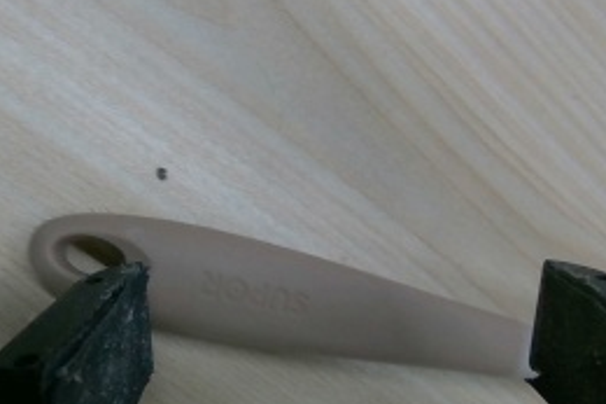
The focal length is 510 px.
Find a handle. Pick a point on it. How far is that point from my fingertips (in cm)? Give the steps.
Where the fingertips would meet: at (346, 286), depth ≈ 11.4 cm
Handle: at (245, 293), depth ≈ 11.9 cm
Forward = object depth − fingertip depth = 11.9 − 11.4 = 0.5 cm
Right of the fingertips ≈ -2.3 cm
Down from the fingertips ≈ 0.2 cm
Total distance = √(forward² + right² + down²) = √(0.5² + (-2.3)² + 0.2²) = 2.4 cm
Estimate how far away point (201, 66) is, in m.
0.121
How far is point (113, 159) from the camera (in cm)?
11.4
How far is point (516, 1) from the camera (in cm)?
15.9
